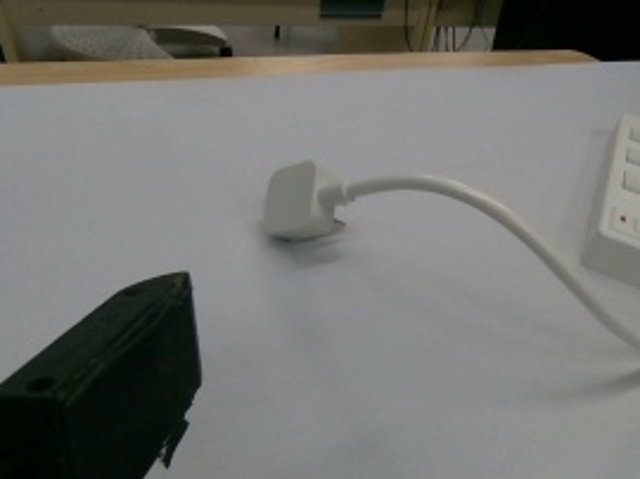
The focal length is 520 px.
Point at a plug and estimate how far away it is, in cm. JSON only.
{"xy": [306, 195], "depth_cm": 24.8}
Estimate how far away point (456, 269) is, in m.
0.278
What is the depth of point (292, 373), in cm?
20.9
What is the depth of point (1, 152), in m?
0.291
